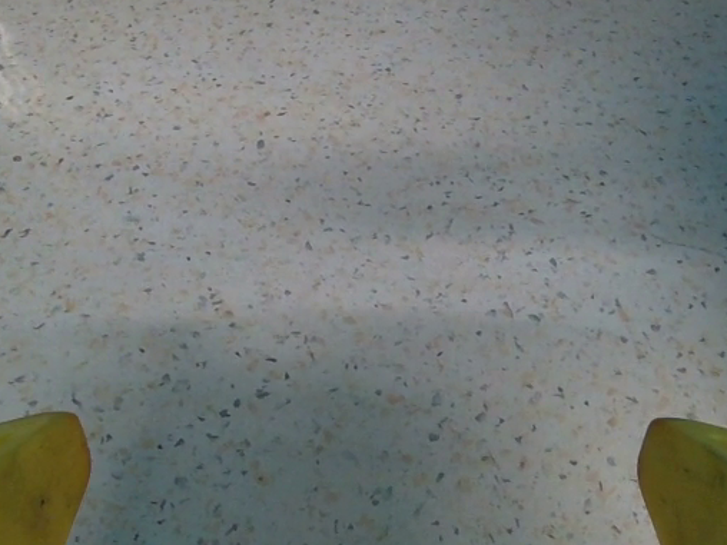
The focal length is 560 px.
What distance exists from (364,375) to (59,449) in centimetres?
10.1

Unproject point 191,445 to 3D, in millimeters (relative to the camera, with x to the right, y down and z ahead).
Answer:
(-50, 50, 162)

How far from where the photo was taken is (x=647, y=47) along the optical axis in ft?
0.935

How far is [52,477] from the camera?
85mm

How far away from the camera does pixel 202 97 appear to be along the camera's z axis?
247 millimetres

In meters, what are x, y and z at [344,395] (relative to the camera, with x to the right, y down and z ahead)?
(-0.006, 0.037, 0.172)

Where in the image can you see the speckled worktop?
(327, 188)

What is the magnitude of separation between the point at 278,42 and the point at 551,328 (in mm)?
191

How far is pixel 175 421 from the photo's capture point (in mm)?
165

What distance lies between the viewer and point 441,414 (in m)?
0.170

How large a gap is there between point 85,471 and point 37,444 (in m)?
0.016

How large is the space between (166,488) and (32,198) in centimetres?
12.8

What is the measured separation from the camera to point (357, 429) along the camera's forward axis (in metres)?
0.166

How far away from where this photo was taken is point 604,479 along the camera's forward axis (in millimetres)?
162

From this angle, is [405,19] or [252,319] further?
[405,19]

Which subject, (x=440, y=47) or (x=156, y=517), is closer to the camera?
(x=156, y=517)

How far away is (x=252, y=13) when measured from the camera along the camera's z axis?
287 millimetres

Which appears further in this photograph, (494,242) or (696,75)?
(696,75)
